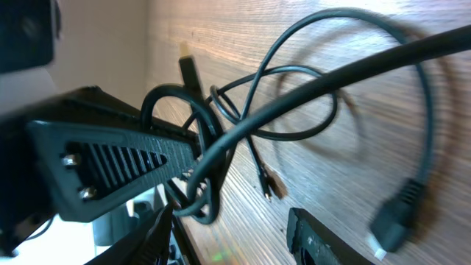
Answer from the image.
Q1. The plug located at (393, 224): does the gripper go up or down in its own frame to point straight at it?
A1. Shift down.

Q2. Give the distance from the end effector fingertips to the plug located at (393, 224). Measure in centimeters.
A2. I'd put it at 9.9 centimeters.

